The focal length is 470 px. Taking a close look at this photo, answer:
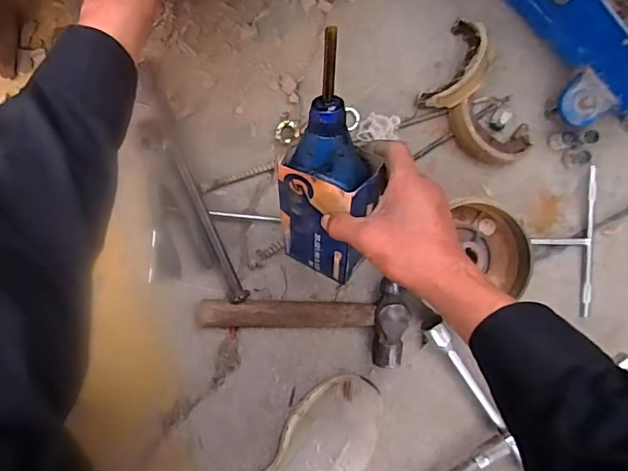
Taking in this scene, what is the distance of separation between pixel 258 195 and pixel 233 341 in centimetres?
18.3

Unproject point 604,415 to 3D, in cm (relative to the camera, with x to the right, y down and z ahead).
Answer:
(15.4, 9.7, 28.1)

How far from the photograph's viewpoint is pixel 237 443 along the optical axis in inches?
22.94

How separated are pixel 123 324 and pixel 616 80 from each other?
25.11 inches

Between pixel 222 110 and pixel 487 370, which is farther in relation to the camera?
pixel 222 110

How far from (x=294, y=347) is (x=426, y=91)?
1.163 ft

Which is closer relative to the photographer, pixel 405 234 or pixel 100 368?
pixel 405 234

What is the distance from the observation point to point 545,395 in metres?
0.295

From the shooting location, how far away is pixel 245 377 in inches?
22.90

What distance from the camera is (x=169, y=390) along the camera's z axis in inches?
22.32

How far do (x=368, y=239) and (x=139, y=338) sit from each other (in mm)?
330

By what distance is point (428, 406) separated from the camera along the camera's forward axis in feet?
2.093

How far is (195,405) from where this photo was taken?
1.881 ft

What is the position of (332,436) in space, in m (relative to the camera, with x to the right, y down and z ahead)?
(0.017, 0.225, 0.539)

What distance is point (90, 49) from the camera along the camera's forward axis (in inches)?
11.53

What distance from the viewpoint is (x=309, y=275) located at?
0.585 m

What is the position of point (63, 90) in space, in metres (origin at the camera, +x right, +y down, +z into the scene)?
(-0.159, -0.092, 0.279)

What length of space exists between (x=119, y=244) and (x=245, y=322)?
17.9 centimetres

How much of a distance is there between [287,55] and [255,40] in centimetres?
4.4

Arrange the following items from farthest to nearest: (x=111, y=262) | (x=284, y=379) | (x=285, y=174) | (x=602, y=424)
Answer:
1. (x=284, y=379)
2. (x=111, y=262)
3. (x=285, y=174)
4. (x=602, y=424)

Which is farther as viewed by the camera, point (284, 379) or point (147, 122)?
point (284, 379)

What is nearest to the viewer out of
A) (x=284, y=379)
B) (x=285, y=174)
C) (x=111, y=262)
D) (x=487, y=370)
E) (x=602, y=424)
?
(x=602, y=424)

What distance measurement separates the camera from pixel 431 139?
0.611m
